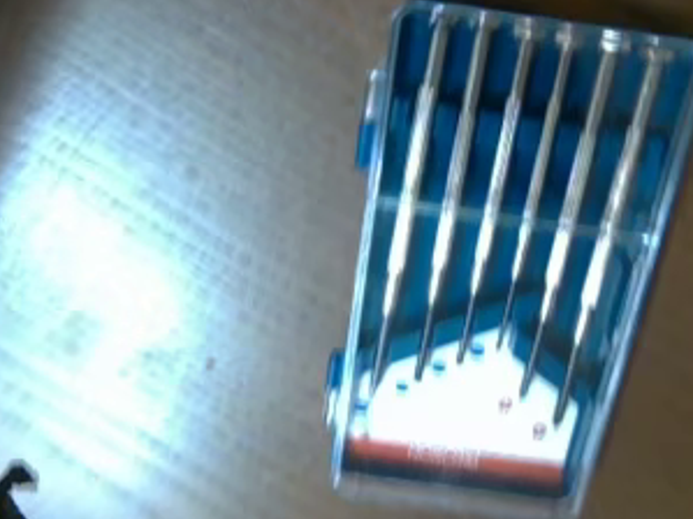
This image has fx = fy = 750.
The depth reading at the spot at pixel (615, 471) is 218 millimetres.
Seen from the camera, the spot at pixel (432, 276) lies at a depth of 199 millimetres.
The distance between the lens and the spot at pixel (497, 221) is 191 millimetres.
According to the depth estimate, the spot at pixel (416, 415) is 214 millimetres from the camera.
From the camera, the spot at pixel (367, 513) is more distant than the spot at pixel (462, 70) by 52 millimetres.
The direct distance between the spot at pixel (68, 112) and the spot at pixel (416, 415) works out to 123 millimetres.
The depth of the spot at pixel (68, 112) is 193 millimetres.
